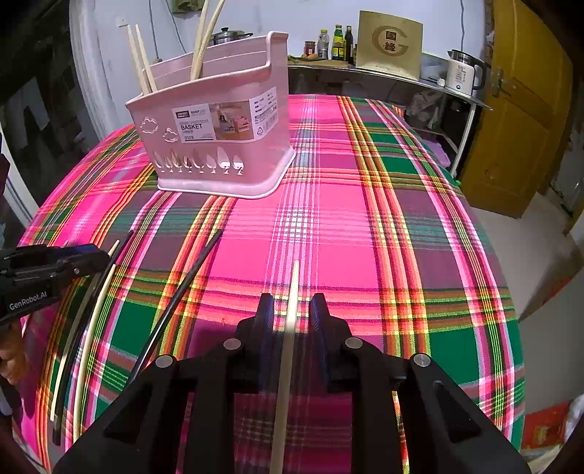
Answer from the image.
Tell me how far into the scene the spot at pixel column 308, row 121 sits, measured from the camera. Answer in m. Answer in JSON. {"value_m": 0.309}
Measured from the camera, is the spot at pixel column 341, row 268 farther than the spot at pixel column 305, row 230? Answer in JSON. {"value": false}
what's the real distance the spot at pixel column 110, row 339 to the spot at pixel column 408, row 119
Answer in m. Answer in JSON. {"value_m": 1.530}
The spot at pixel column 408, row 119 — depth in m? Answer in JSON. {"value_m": 1.076}
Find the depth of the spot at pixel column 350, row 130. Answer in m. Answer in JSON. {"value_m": 0.279}
